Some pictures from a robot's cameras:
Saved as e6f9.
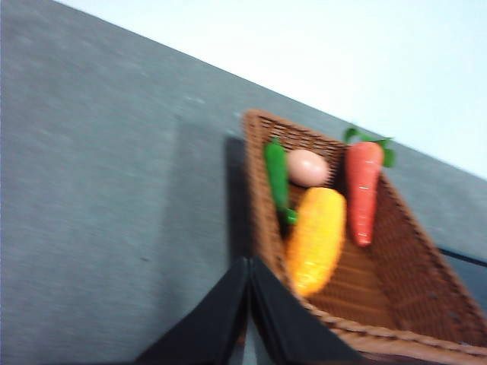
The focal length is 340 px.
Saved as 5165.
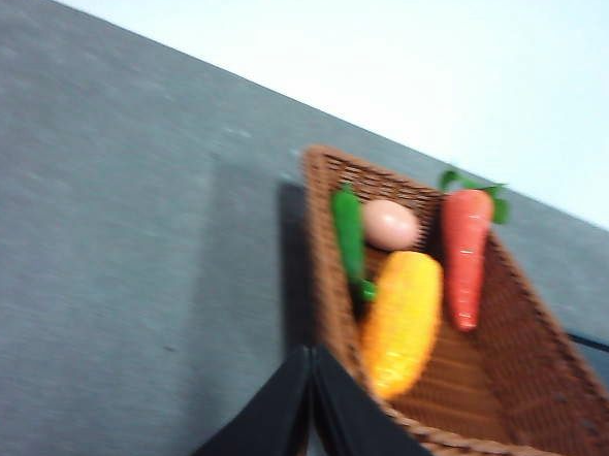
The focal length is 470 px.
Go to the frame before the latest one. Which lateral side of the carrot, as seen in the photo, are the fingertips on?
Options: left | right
left

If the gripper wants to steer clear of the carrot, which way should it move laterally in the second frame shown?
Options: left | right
left

